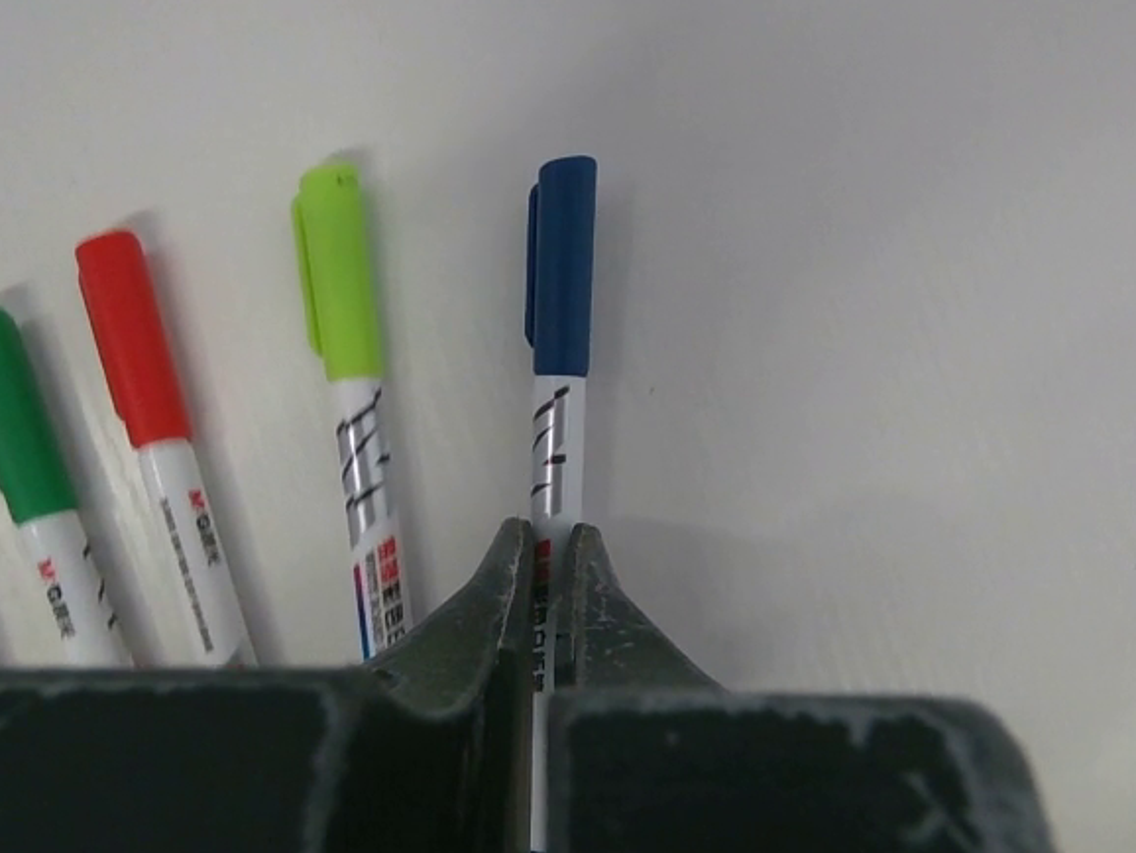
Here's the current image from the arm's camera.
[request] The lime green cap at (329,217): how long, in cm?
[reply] About 4.1 centimeters.
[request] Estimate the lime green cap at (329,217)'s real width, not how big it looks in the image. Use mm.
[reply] About 13 millimeters.
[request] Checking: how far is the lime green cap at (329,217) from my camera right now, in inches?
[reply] About 5.8 inches.
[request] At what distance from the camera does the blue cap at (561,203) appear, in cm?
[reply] About 14.5 centimeters.
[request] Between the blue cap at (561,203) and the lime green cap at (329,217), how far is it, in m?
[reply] About 0.045 meters.
